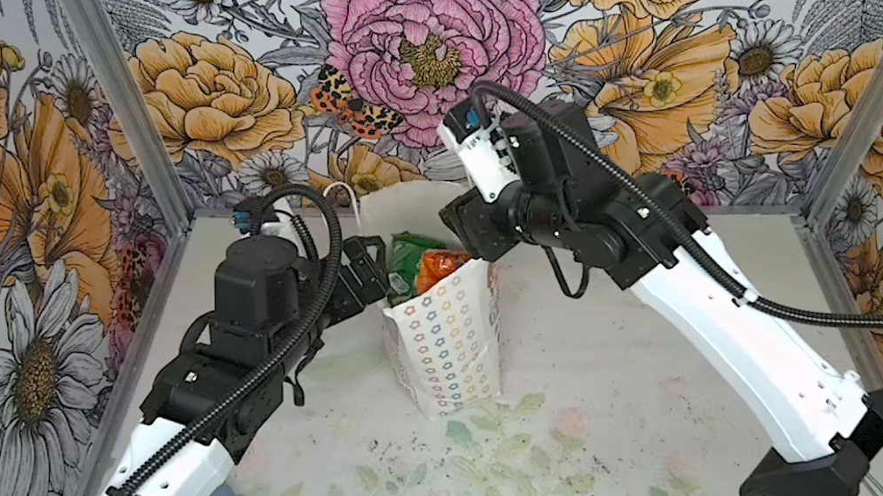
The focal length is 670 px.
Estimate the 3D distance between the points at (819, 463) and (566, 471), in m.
0.485
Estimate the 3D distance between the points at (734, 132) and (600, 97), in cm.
25.5
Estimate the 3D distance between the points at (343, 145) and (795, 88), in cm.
75.7
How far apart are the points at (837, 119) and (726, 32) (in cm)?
28.6
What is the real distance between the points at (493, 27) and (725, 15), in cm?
34.4
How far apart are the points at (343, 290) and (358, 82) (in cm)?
54.0
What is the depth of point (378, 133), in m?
1.149
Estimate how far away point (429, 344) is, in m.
0.825
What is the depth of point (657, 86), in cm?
107.7
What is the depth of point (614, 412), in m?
0.981
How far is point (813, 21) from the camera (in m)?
0.994
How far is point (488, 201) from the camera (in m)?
0.634
